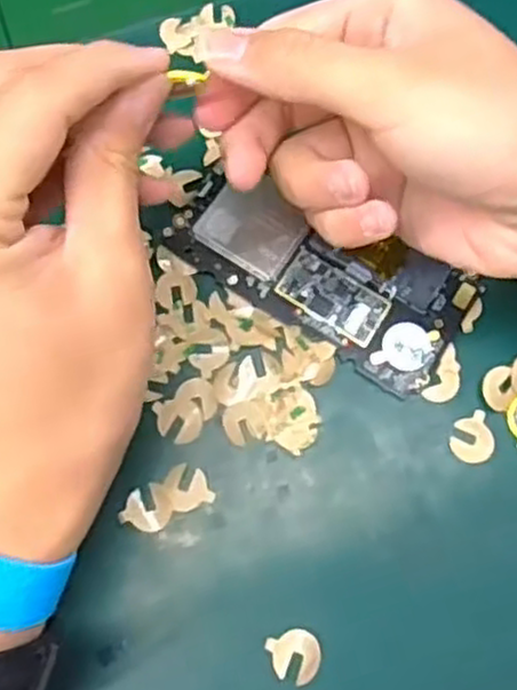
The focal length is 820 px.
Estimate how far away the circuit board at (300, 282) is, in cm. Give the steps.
Edges: (191, 185), (451, 343)
Physical size ~ 12.8 cm
Size in pixels = sqrt((451 - 191)**2 + (343 - 185)**2) = 304 px
Depth = focal length * physical size / size in pixels = 820 * 12.8 / 304 = 34.5 cm
